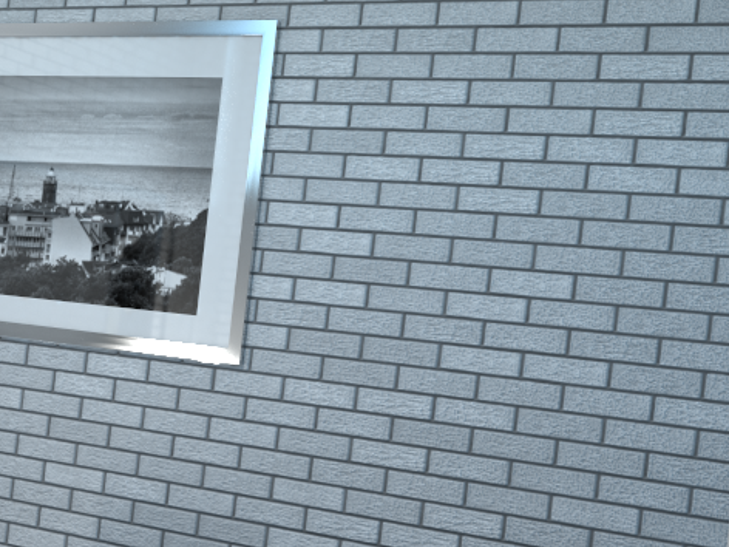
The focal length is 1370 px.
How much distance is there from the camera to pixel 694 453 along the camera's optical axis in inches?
134

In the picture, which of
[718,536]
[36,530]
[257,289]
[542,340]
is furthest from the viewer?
[36,530]

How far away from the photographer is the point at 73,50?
434 cm

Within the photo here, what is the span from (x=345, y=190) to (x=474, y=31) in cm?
56

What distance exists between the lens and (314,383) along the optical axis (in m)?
3.88

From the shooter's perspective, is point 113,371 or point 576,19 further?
point 113,371

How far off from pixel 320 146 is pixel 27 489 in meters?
1.45

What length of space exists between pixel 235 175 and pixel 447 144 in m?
0.66

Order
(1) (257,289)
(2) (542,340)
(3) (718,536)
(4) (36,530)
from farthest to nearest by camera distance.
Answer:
(4) (36,530)
(1) (257,289)
(2) (542,340)
(3) (718,536)

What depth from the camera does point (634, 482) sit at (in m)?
3.46

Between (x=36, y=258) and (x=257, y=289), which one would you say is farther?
(x=36, y=258)

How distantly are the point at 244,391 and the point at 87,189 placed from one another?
2.79 feet

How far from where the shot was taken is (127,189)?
166 inches

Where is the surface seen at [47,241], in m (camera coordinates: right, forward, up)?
(-1.01, 4.32, 0.10)

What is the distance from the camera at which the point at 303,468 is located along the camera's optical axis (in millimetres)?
3872

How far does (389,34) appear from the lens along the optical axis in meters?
3.88

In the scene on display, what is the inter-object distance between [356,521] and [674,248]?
114cm

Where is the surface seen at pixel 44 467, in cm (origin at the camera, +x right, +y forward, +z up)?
(-101, 427, -61)

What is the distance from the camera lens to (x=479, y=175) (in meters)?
3.72

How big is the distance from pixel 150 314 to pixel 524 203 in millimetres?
1208

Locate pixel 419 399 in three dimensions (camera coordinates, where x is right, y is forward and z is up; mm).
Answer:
(149, 3739, -345)

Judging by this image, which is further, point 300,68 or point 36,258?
point 36,258

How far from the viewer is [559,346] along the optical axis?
3.58 meters
